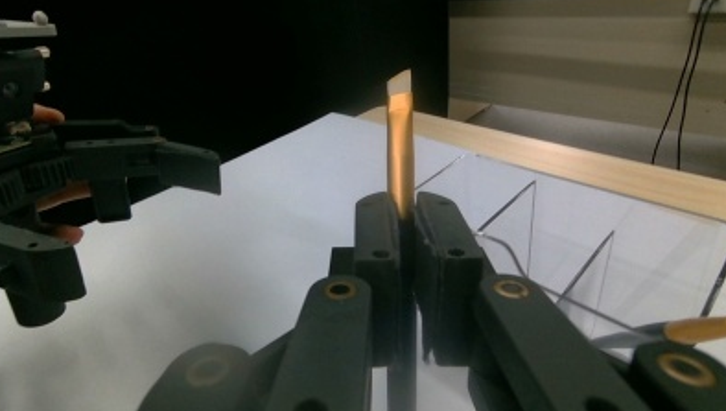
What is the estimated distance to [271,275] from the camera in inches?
12.83

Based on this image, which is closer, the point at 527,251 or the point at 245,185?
the point at 527,251

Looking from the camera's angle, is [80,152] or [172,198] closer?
[80,152]

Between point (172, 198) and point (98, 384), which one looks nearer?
point (98, 384)

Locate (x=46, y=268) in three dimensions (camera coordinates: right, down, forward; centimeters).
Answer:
(-10.4, 2.1, 13.2)

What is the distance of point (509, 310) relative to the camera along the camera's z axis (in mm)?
62

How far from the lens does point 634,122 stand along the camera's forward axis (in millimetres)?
1271

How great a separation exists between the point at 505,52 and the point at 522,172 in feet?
4.751

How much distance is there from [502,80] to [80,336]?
1562 millimetres

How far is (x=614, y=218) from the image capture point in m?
0.186

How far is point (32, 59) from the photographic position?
201mm

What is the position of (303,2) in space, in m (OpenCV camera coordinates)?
(-0.152, -0.519, 1.016)

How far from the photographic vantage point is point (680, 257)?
168 millimetres

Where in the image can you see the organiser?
(621,244)

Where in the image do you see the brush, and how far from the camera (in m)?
(400, 144), 0.093 m

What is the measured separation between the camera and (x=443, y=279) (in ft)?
0.239

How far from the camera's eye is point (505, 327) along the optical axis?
0.191 feet

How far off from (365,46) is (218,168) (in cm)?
101.8

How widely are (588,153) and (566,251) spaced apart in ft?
0.902
